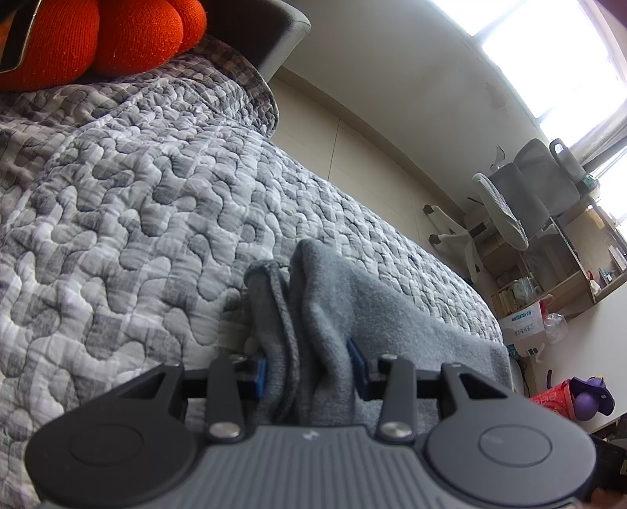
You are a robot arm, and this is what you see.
(1) What distance separates point (519, 329) from the camera?
Solution: ~1419 mm.
(2) Point (451, 102) vs the quilted bed cover seen at (129, 219): is the first one farther from the camera? Yes or no?
Solution: Yes.
(3) What's the straight distance from point (481, 177) over to the quilted bed cover seen at (129, 219)?
Solution: ~1592 mm.
(4) how far away is point (481, 177) from the camera in this shot
Solution: ~1285 mm.
(5) Distance, point (519, 329) to point (493, 252)?
Solution: ~748 mm.
(6) Which lies at a shorter distance from the camera: point (250, 29) or point (198, 322)?
Solution: Point (198, 322).
(7) Need depth of point (493, 252) from the camera.
Solution: ~1950 mm.
(8) Between point (451, 102) and point (198, 322), what's the distance?
Solution: ~2118 mm.
